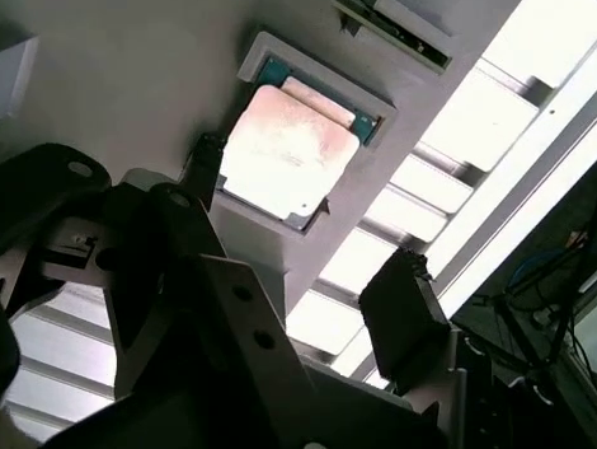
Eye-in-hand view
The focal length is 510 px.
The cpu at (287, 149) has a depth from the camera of 18.6 cm.
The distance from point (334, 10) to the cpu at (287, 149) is 5.0 cm.
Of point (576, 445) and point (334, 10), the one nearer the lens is point (576, 445).
